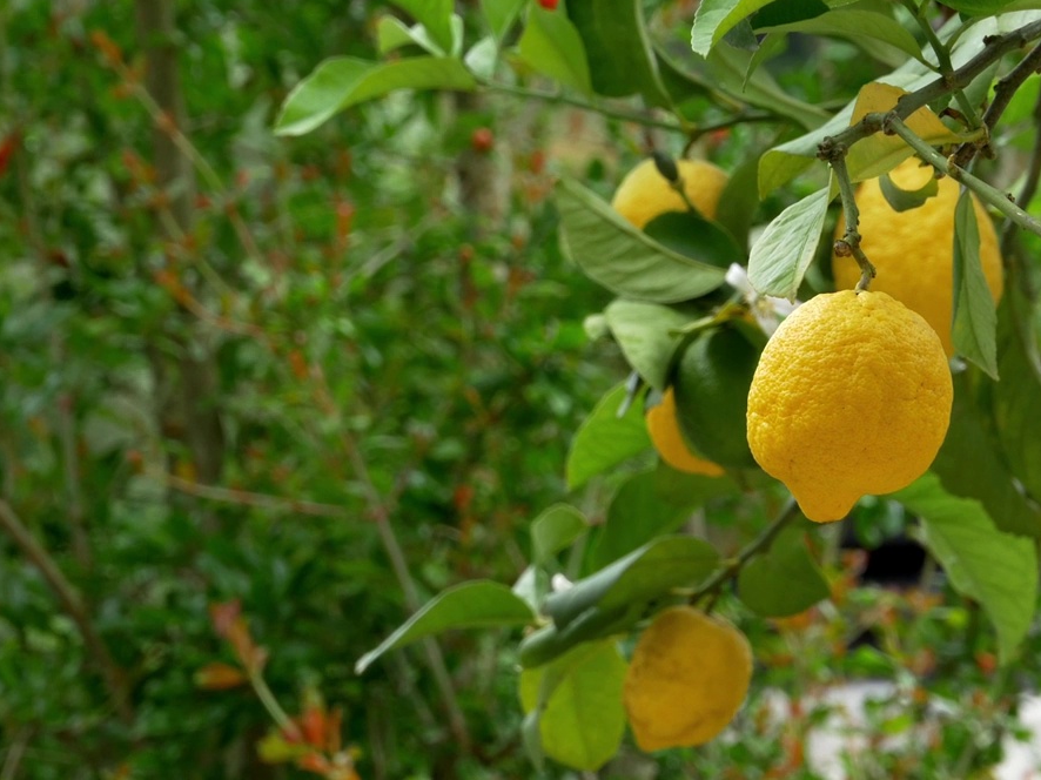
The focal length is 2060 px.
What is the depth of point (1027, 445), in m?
0.782
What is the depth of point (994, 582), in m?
0.845
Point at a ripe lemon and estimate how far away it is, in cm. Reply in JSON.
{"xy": [850, 399], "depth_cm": 59.3}
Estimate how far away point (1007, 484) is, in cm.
78.2
